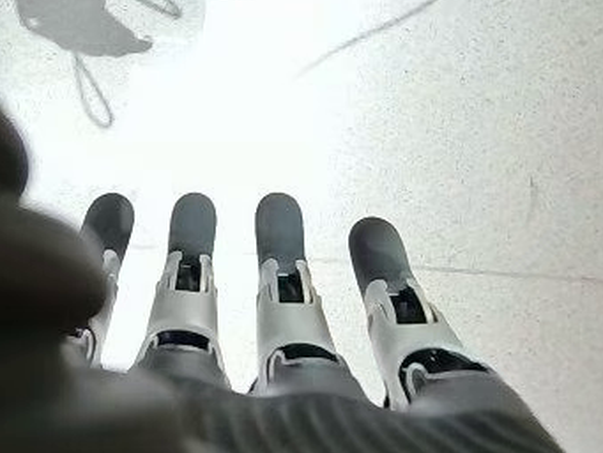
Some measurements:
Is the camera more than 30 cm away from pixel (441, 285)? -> Yes
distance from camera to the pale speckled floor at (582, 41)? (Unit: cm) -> 57.9 cm
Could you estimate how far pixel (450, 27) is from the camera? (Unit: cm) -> 53.7 cm
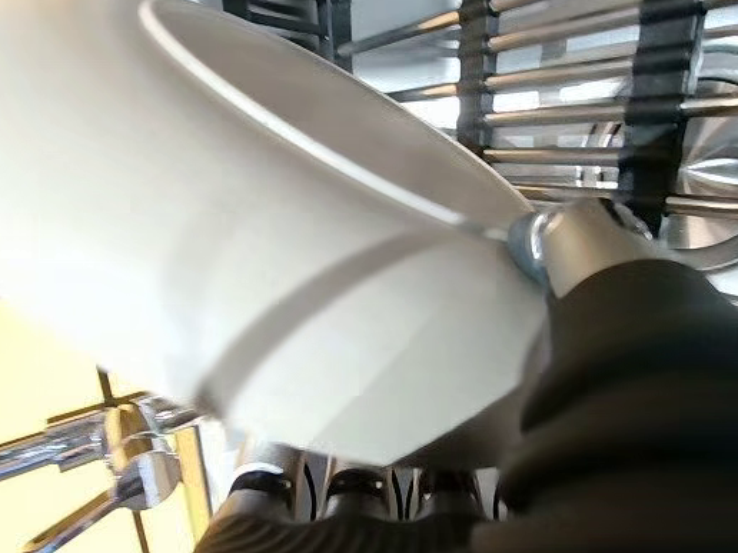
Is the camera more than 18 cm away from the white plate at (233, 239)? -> No
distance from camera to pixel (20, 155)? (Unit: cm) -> 7.1 cm
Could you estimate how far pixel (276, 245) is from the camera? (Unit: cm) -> 7.3 cm
